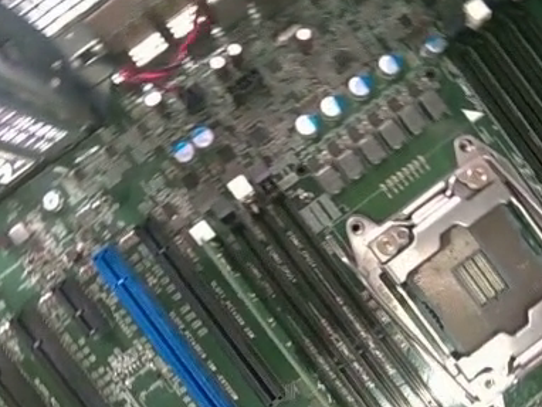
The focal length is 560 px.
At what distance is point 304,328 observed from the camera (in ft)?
0.736

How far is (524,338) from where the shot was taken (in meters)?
0.216

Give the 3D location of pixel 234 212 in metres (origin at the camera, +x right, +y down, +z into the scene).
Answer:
(-0.013, 0.003, 0.214)

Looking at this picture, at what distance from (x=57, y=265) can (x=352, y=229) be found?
0.122m

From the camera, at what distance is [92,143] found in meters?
0.239

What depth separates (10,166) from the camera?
21.9cm

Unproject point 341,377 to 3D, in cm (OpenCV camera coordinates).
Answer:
(2.8, 7.1, 22.2)

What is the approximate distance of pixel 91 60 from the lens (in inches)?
8.55

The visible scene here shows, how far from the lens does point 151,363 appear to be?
23.2 cm

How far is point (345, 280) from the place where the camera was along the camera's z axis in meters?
0.226

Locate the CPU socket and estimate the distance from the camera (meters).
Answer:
(480, 275), 0.222 meters

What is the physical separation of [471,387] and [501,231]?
6.5cm

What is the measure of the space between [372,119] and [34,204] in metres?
0.143

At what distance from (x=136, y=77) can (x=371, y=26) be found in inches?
3.89

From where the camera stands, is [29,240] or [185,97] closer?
[185,97]

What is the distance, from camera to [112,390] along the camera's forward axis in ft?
0.761
